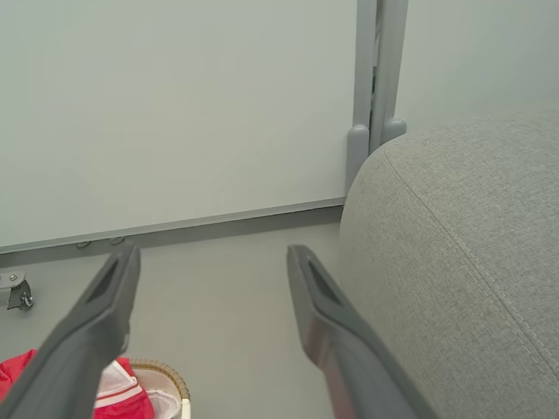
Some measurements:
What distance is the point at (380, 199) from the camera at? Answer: From where the picture was taken, the point at (380, 199) is about 0.448m away.
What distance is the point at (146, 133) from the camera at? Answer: From where the picture was taken, the point at (146, 133) is about 0.733m away.
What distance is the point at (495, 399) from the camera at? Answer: From where the picture was taken, the point at (495, 399) is about 0.257m away.
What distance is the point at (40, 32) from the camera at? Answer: From where the picture was taken, the point at (40, 32) is about 0.605m away.
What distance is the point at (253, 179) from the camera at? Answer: From where the picture was taken, the point at (253, 179) is about 0.824m away.
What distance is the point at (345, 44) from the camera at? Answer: From where the picture was taken, the point at (345, 44) is about 0.712m away.
